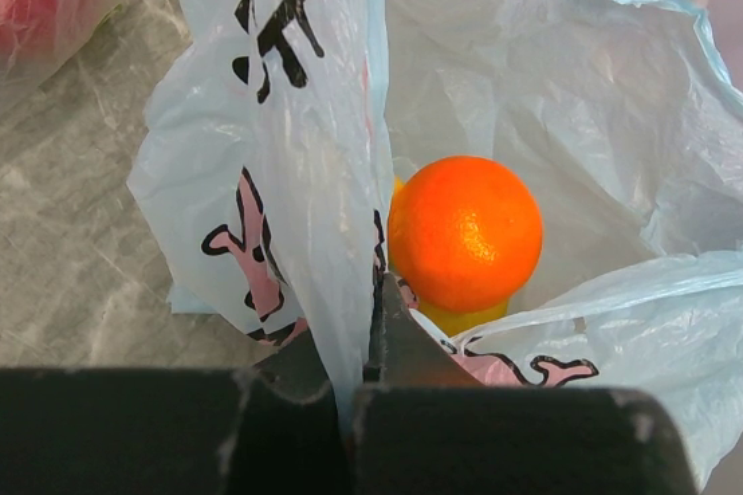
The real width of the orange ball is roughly 7.4 centimetres.
